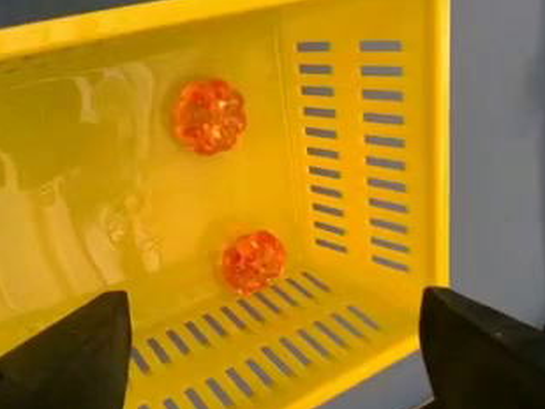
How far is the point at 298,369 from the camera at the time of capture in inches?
6.85

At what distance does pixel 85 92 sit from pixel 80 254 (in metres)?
0.049

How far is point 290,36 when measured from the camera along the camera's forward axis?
0.188m

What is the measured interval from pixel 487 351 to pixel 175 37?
12.6 centimetres

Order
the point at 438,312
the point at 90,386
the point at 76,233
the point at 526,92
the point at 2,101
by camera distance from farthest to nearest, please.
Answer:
the point at 526,92, the point at 76,233, the point at 2,101, the point at 438,312, the point at 90,386

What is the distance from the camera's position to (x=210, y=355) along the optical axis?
17.9cm

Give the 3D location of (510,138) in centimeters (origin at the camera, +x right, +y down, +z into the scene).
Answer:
(10.8, -3.0, 27.5)

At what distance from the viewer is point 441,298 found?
10.1cm

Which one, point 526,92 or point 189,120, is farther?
point 526,92

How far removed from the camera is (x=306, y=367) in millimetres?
175

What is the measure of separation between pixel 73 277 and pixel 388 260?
102 millimetres

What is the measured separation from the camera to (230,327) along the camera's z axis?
0.191 meters

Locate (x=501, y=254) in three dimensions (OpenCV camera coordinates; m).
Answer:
(0.113, 0.025, 0.294)

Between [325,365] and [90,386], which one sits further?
[325,365]

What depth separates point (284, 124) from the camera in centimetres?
20.1

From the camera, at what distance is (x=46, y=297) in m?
0.167

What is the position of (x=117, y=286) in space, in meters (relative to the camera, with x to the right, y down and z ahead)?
(-0.050, 0.026, 0.180)

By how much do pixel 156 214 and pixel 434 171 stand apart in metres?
0.085

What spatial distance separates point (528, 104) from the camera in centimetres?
27.6

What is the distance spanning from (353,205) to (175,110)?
6.7 cm

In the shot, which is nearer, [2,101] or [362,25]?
[2,101]

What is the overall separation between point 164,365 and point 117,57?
9.4cm

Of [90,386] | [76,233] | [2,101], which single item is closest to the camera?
[90,386]
